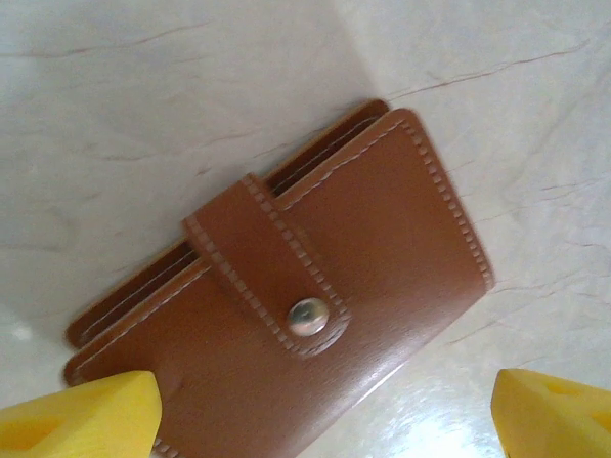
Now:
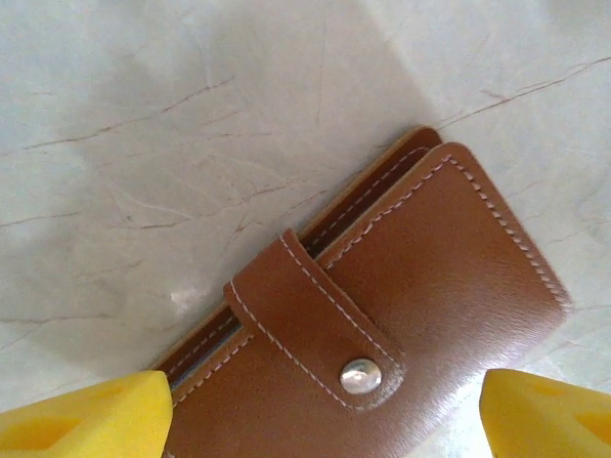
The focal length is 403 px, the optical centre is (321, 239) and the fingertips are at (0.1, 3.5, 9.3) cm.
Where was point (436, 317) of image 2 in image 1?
[380, 269]
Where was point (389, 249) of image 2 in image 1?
[344, 198]
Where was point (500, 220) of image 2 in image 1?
[440, 187]
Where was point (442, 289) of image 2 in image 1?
[387, 243]
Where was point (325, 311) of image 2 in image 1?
[281, 249]
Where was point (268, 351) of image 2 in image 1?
[220, 285]
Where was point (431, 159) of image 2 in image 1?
[386, 120]
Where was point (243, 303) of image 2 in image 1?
[202, 235]
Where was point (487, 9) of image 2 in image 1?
[431, 1]
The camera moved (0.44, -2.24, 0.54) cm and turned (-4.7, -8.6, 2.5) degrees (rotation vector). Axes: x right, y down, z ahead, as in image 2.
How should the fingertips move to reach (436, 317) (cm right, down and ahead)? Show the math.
Same point in image 1: (380, 269)
Lens distortion: small
With the camera's turn undone = (380, 269) rotated by (4.7, 8.6, -2.5) degrees = (444, 232)
Shift in y = 232 - 317 = -85 px
Pixels from centre = 232 - 239 = -7 px
Depth = (focal length × move down - pixels from centre × move ahead) / shift = (403 × (-2.24) - (-7) × 0.54) / (-85) = (-902.72 - (-3.78)) / (-85) = -898.94 / (-85) = 10.6 cm
Right of the camera = (x - centre x) × depth / focal length = (436 - 321) × 10.6 / 403 = 3.0 cm
Down from the camera = (y - centre y) × depth / focal length = (317 - 239) × 10.6 / 403 = 2.1 cm
Offset = (right, down, depth) - fingertips = (3.0, 2.1, 10.6) - (0.1, 3.5, 9.3) = (2.9, -1.4, 1.3) cm
Would closing now pinch that exact spot? no
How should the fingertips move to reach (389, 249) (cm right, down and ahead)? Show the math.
Same point in image 1: (344, 198)
Lens distortion: small
With the camera's turn undone = (344, 198) rotated by (4.7, 8.6, -2.5) degrees = (404, 161)
Shift in y = 161 - 249 = -88 px
Pixels from centre = 161 - 239 = -78 px
Depth = (focal length × move down - pixels from centre × move ahead) / shift = (403 × (-2.24) - (-78) × 0.54) / (-88) = (-902.72 - (-42.12)) / (-88) = -860.6 / (-88) = 9.8 cm
Right of the camera = (x - centre x) × depth / focal length = (389 - 321) × 9.8 / 403 = 1.7 cm
Down from the camera = (y - centre y) × depth / focal length = (249 - 239) × 9.8 / 403 = 0.2 cm
Offset = (right, down, depth) - fingertips = (1.7, 0.2, 9.8) - (0.1, 3.5, 9.3) = (1.6, -3.3, 0.5) cm
Would closing now pinch that exact spot? no
